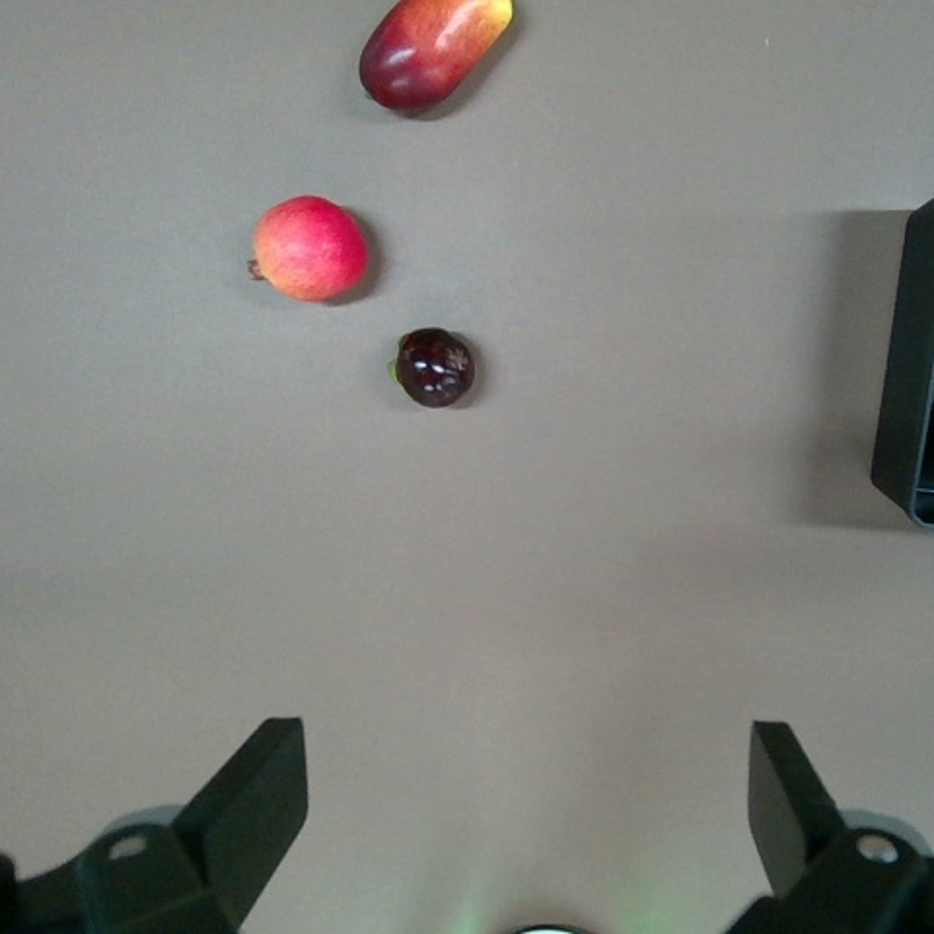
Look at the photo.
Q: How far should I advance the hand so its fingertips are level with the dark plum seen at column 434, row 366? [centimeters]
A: 41.0
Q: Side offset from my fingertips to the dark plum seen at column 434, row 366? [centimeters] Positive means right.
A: -9.5
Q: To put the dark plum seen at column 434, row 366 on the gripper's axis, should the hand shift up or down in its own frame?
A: up
